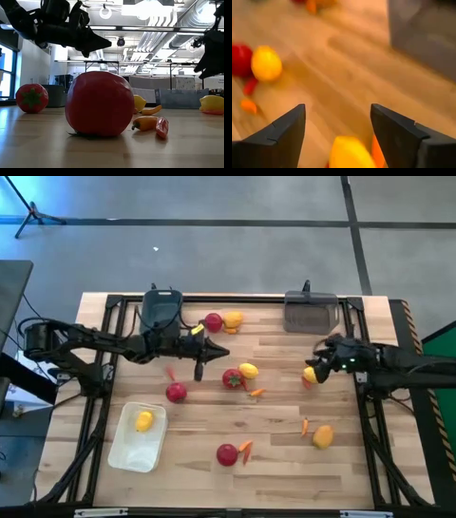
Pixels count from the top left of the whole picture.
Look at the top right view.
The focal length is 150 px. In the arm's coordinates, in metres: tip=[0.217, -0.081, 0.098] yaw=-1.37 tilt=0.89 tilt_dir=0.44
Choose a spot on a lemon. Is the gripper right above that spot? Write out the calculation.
Lemon: at (348, 151)
Going straight down, the gripper lands at: (357, 135)
Gap right in the image ≈ -0.008 m
Gap up in the image ≈ -0.023 m
Image right, in the arm's axes = (cos(yaw), sin(yaw)) = (cos(-1.37), sin(-1.37)) = (0.199, -0.980)
Image up, in the arm's axes = (-sin(yaw), cos(yaw)) = (0.980, 0.199)
Move = gap right × image right + gap up × image up = -0.008 × (0.199, -0.980) + (-0.023) × (0.980, 0.199) = (-0.024, 0.003) m
New position = tip + move = (0.217, -0.081) + (-0.024, 0.003) = (0.193, -0.078) m
Distance to move = √((-0.024)² + 0.003²) = 0.024 m
Lined up (within 0.02 m)? 0.024 ≥ 0.02, so no
